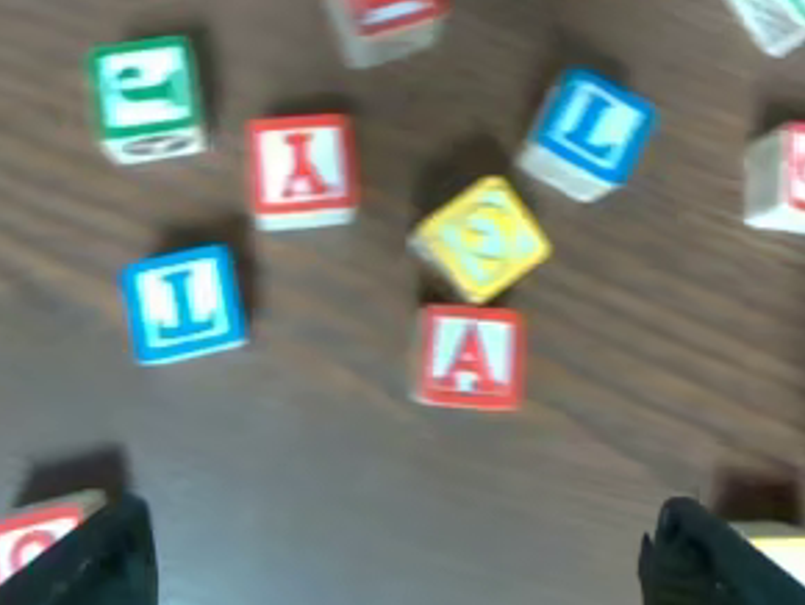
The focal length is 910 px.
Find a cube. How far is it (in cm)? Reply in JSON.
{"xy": [470, 356], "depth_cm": 27.3}
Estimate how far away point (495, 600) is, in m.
0.292
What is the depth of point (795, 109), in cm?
33.0
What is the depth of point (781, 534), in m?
0.283
